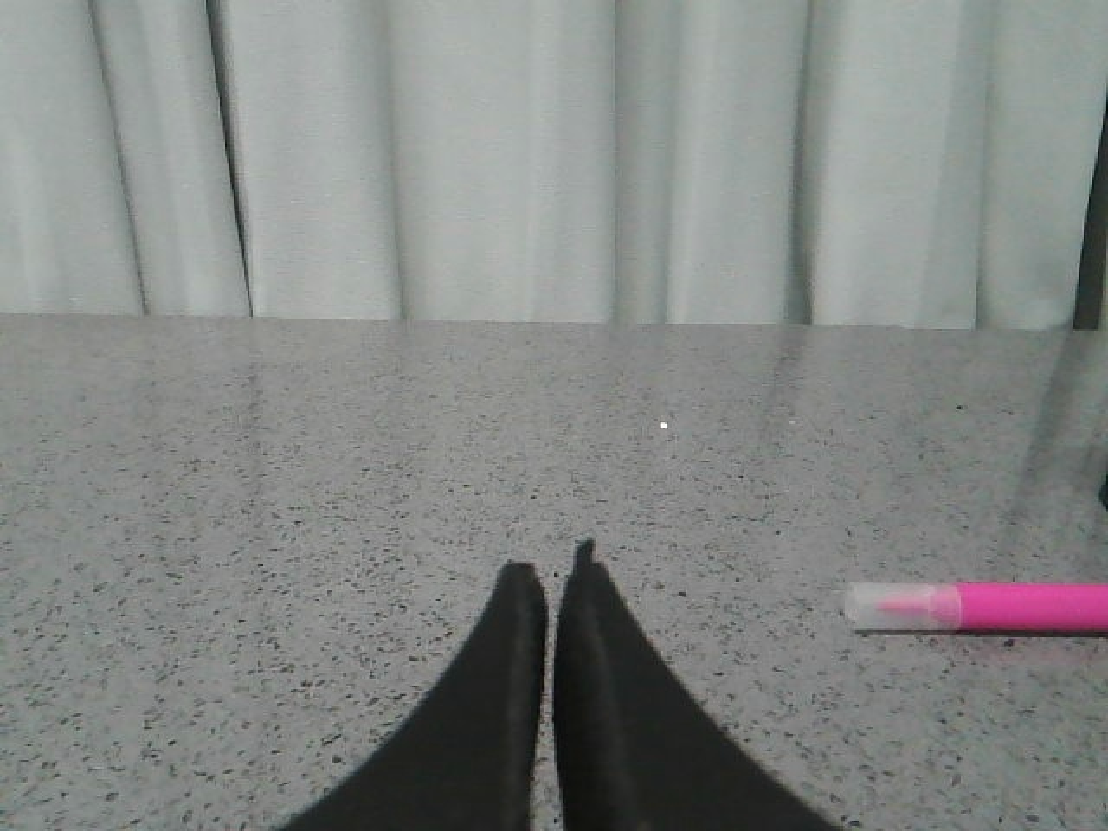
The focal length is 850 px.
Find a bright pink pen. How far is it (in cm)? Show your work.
Location: (878, 606)
Endpoints: (976, 583), (976, 631)
Size in the image = 631 - 583 = 48 px
Physical size: about 1.6 cm
Distance = focal length * physical size / size in the image = 850 * 1.6 / 48 = 28.3 cm
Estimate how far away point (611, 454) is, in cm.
41.6
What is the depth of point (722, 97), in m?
0.580
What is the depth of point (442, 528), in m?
0.342
